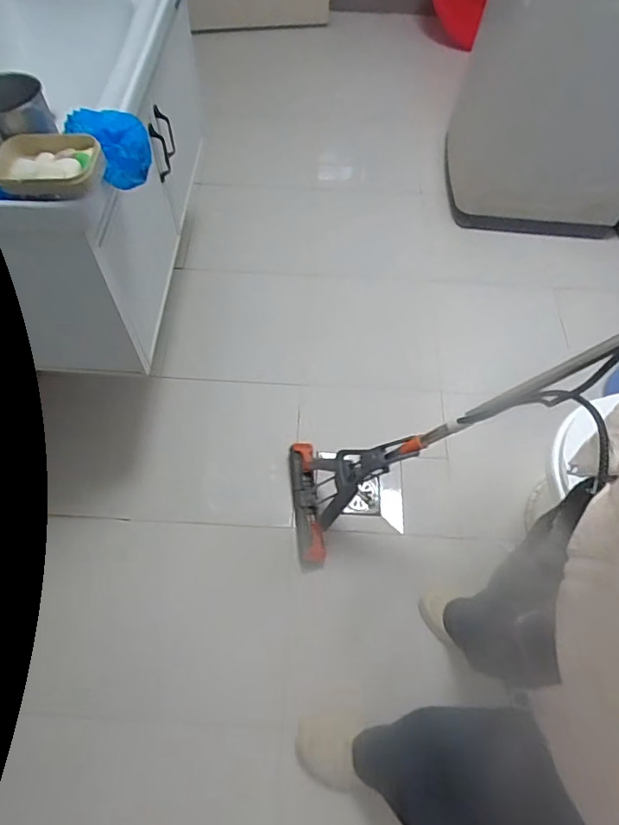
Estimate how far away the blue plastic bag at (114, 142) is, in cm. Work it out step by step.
Endpoints: (76, 110), (140, 187)
True size ≈ 13.9 cm
Apparent size = sqrt((140 - 76)^2 + (187 - 110)^2) = 100 px
Focal length ≈ 510 px
Depth = focal length * true size / apparent size = 510 * 13.9 / 100 = 70.9 cm
